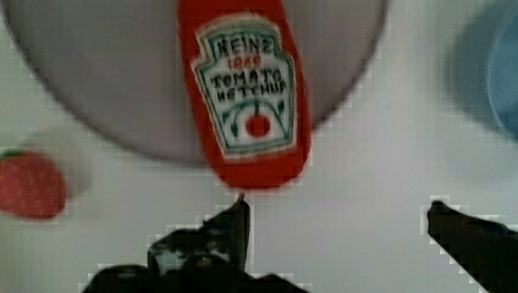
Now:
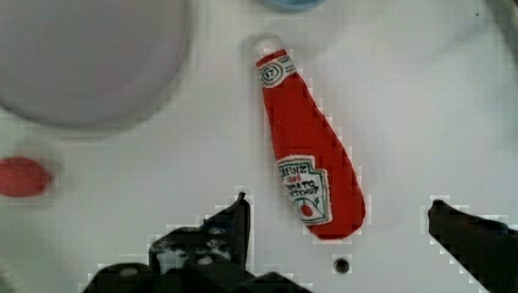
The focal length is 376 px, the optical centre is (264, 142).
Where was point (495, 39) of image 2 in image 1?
out of view
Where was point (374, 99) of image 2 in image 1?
out of view
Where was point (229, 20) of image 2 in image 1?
out of view
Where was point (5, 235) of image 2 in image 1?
out of view
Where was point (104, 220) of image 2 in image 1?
out of view
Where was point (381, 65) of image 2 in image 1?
out of view
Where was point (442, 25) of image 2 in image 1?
out of view
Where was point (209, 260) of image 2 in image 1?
on the gripper
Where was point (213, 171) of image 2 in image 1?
out of view
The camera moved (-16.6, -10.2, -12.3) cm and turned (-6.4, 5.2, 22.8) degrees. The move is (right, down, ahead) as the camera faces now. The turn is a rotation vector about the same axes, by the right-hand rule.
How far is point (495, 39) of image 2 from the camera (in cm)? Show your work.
In image 1: out of view, so can't triangulate
Depth by eye ≈ 35.2 cm
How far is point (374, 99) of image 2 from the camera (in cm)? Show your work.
In image 1: out of view, so can't triangulate
Depth by eye ≈ 36.1 cm
